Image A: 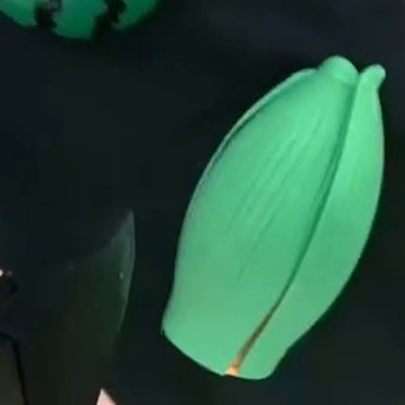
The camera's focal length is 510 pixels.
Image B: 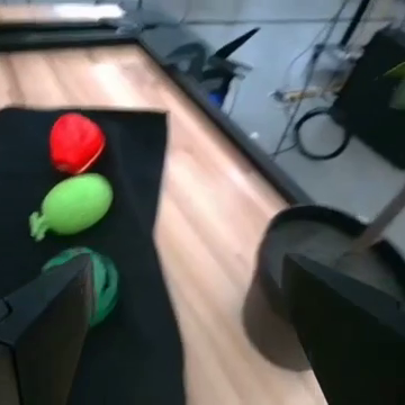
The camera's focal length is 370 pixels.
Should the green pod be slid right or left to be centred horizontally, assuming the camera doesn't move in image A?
left

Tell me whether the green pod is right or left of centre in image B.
left

